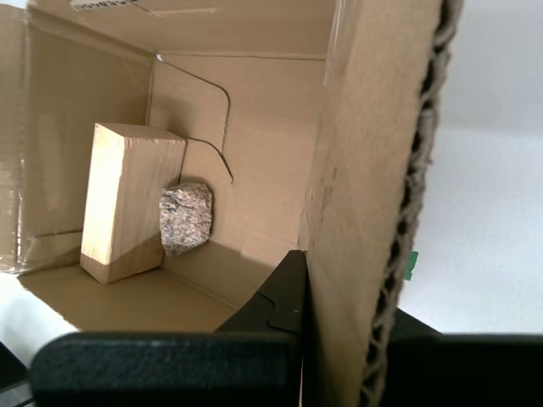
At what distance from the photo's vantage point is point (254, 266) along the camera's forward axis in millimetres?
263

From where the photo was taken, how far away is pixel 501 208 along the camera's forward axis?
7.22 inches

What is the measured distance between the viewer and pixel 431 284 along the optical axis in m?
0.205

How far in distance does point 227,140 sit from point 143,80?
0.337ft

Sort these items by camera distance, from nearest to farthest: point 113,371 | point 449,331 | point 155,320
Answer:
point 113,371 → point 449,331 → point 155,320

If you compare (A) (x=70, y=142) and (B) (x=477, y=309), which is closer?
(B) (x=477, y=309)

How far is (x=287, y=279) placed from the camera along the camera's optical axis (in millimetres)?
83

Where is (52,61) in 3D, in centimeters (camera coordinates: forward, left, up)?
(23.3, 16.0, 10.4)

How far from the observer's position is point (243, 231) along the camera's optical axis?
0.264 m

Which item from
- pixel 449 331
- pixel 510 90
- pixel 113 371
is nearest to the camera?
pixel 113 371

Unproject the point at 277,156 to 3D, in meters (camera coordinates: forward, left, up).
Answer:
(0.245, 0.002, 0.038)

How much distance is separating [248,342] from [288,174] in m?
0.209

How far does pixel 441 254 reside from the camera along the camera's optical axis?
0.201m

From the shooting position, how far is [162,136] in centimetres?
26.1

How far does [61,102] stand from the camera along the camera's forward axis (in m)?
0.245

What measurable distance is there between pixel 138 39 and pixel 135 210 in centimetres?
13.3

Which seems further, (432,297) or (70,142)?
(70,142)

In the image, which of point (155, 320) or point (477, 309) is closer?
point (477, 309)

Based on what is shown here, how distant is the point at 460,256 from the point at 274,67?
0.175 m

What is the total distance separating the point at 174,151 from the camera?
0.270m

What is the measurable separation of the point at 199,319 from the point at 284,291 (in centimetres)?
19.8

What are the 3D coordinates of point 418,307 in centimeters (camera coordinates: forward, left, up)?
(20.9, -8.6, -6.1)

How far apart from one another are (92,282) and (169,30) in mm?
199
